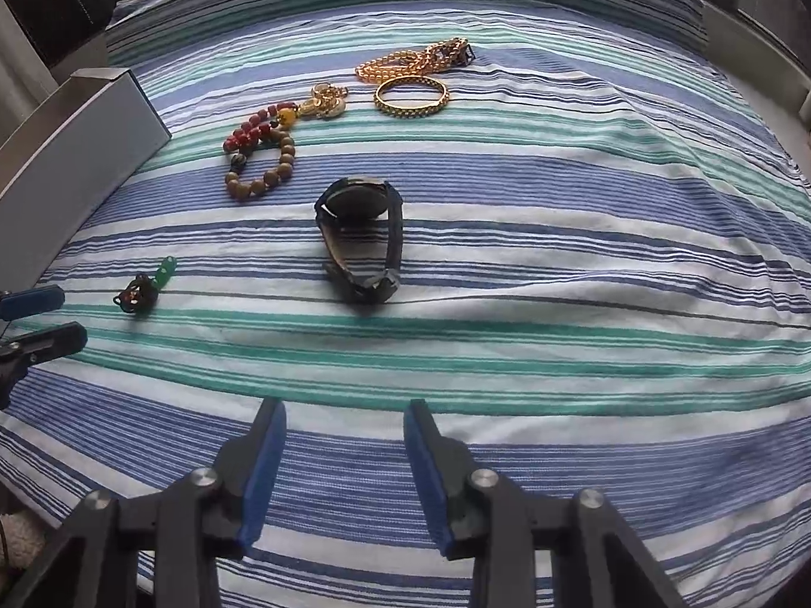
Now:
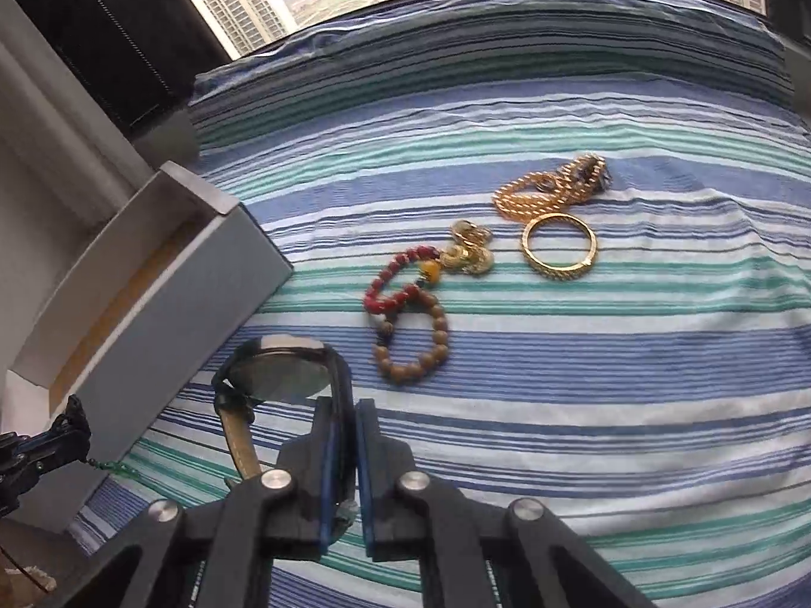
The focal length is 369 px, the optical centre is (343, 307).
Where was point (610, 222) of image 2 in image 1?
[467, 84]
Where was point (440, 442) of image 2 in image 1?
[274, 241]
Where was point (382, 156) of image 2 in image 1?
[268, 53]
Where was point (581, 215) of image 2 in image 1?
[438, 78]
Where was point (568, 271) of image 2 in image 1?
[415, 111]
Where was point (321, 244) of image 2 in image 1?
[198, 116]
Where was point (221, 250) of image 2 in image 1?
[107, 110]
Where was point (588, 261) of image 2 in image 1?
[437, 105]
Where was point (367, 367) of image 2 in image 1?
[218, 193]
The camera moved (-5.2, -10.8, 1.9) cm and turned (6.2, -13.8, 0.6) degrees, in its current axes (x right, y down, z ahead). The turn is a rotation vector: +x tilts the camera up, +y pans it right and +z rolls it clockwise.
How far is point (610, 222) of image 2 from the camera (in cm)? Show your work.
Same point in image 1: (467, 84)
Lens distortion: too large to triangulate
Depth by eye ≈ 25.4 cm
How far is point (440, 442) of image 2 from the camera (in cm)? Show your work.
Same point in image 1: (274, 241)
Lens distortion: too large to triangulate
Depth by eye ≈ 22.8 cm
